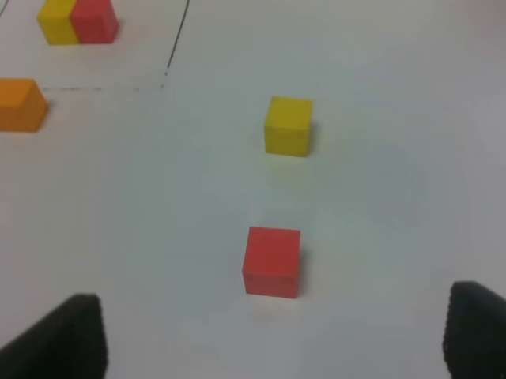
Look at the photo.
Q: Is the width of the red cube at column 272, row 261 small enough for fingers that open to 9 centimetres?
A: yes
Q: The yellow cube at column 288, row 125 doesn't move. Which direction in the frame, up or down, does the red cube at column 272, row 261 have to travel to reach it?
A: up
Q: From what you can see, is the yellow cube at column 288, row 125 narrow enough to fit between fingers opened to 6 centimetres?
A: yes
